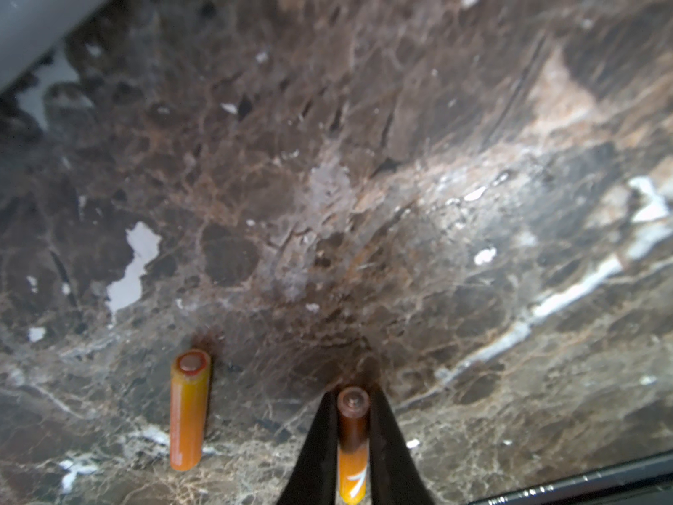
**Could you check if the spot at (315, 171) is closer to the camera than 0.09 m?**
Yes

**Need depth of the spot at (260, 380) from the camera. Give it in m.**
Approximately 0.096 m

**Is the spot at (112, 169) less than 0.1 m out from the lens?**
Yes

**Determine whether the spot at (529, 269) is positioned at a distance of less than 0.04 m from the camera.**
No

**How far off is the spot at (552, 259) from whoever took this picture in m?**
Approximately 0.072 m

**Distance of the spot at (35, 272) from the lens in m?**
Approximately 0.085 m

